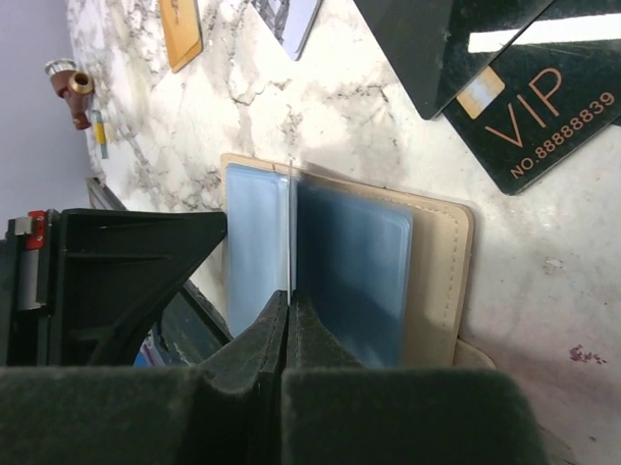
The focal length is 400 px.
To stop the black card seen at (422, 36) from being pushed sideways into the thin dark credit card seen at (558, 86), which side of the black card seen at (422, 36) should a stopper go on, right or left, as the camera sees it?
Right.
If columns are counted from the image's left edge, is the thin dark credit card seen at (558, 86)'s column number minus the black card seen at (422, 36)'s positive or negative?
Positive.
